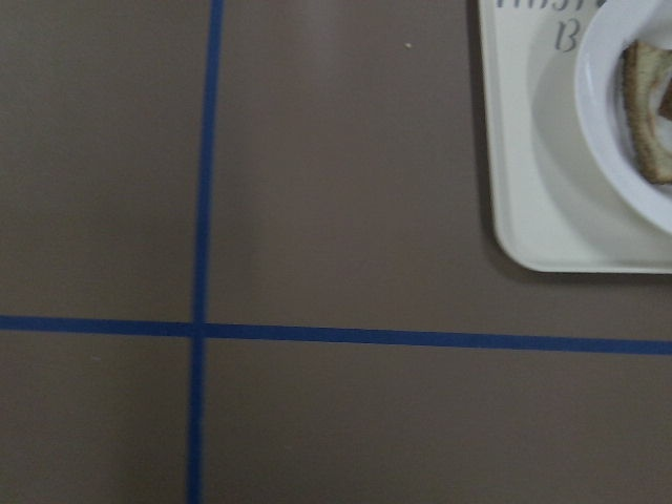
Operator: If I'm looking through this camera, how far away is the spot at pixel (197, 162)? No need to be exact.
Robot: 370 millimetres
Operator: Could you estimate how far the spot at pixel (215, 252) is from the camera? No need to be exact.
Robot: 358 millimetres
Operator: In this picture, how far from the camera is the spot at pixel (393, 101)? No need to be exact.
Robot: 378 millimetres
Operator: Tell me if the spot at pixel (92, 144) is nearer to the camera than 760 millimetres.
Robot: yes
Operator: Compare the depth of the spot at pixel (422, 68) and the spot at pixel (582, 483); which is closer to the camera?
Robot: the spot at pixel (582, 483)
